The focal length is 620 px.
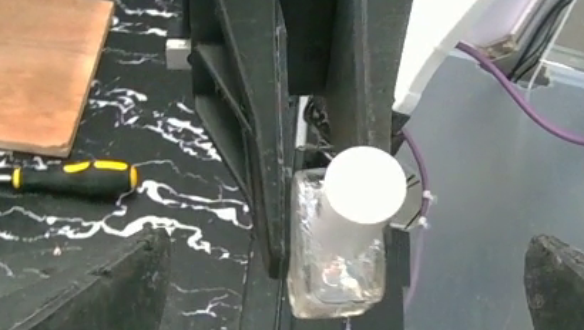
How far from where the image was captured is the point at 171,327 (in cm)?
53.1

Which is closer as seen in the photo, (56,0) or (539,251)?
(539,251)

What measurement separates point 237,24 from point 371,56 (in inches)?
1.46

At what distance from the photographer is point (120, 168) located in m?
0.580

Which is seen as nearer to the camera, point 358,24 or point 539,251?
point 539,251

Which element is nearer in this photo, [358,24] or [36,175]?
[358,24]

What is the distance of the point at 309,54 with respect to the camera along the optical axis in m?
0.213

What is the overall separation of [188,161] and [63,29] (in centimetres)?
21.1

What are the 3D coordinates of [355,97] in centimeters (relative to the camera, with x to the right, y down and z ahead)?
(1.8, -1.9, 17.4)

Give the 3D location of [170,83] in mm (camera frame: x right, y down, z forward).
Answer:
(-133, -91, 699)

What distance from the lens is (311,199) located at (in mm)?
146

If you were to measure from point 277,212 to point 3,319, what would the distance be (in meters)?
0.083

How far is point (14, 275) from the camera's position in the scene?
1.744ft

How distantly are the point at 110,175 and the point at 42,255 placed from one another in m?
0.089

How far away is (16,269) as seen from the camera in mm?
534

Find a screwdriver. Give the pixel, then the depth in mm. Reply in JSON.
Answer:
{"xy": [16, 175], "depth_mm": 569}

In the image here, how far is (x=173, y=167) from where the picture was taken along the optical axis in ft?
2.070

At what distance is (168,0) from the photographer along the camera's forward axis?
0.781 meters
